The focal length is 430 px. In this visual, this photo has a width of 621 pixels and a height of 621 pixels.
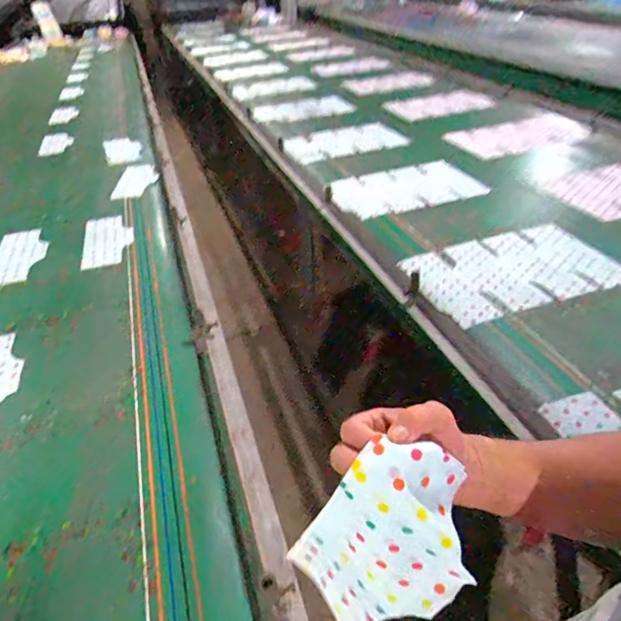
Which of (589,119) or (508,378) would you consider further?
(589,119)

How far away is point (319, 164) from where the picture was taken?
68.51 inches

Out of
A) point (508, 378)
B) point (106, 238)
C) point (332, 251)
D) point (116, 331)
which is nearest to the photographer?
point (508, 378)

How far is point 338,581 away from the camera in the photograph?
0.452 m

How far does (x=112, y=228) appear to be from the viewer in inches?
53.34

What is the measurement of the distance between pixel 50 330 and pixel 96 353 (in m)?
0.161

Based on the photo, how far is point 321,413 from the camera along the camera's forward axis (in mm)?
1037

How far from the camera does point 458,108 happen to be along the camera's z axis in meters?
2.366

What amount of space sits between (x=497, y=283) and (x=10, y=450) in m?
1.090

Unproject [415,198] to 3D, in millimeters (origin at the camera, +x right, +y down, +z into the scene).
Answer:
(347, -370, 1482)

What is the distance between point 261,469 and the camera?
0.674 metres

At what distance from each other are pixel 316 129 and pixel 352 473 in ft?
6.378

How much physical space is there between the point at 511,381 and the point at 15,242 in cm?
142.6

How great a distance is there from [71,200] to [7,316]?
0.940 m

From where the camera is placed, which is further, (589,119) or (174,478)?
(589,119)

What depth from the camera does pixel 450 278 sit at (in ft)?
3.598

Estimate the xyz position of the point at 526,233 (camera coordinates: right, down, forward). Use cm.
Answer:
(60.3, -21.3, 125.4)

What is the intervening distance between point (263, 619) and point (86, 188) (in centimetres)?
183.9

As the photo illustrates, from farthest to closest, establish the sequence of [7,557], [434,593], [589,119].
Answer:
[589,119] > [7,557] > [434,593]

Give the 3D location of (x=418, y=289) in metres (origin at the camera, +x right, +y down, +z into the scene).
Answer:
(0.252, -0.047, 1.032)

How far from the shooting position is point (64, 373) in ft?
2.832

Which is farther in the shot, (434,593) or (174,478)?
(174,478)

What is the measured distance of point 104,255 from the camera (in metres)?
1.234
